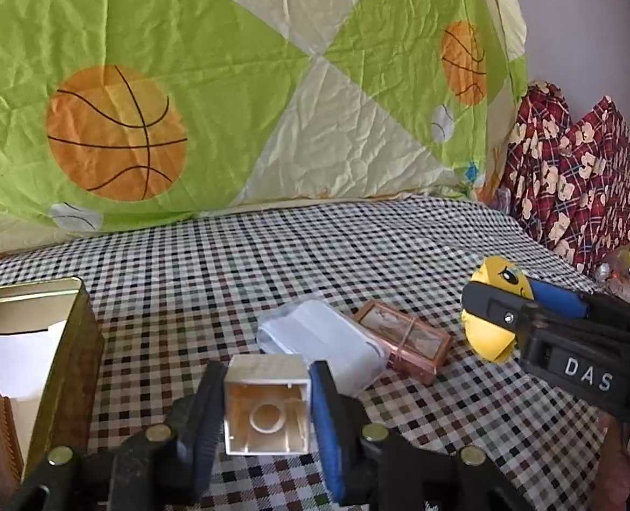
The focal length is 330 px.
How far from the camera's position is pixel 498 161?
643mm

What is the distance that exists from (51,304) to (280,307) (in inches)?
7.13

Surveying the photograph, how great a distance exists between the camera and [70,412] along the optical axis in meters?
0.118

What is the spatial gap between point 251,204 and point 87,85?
0.811 ft

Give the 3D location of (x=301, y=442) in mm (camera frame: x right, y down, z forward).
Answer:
(-3, 68, 107)

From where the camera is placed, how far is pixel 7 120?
20.4 cm

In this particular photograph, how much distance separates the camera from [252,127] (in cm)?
35.9

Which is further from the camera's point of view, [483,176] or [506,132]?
[506,132]

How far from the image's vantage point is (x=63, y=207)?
289 mm

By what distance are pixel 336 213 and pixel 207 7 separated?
0.309 meters

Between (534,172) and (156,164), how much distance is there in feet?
2.447

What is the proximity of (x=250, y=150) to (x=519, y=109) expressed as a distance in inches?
26.23

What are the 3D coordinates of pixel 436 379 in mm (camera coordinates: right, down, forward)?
(86, 82, 205)

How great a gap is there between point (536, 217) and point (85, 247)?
0.828 metres

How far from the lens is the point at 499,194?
67.9 centimetres

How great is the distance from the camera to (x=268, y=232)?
1.256 ft

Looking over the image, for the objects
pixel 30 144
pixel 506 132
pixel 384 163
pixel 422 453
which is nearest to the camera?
pixel 422 453

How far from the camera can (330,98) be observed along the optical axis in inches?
15.36

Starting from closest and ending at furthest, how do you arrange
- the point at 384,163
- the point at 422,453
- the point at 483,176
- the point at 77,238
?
the point at 422,453 < the point at 77,238 < the point at 384,163 < the point at 483,176

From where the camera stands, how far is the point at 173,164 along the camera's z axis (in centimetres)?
33.0

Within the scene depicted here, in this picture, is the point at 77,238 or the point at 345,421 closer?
the point at 345,421

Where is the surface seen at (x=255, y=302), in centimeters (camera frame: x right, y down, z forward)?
(-4.9, 3.9, 26.5)

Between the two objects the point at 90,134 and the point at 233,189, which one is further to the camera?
the point at 233,189
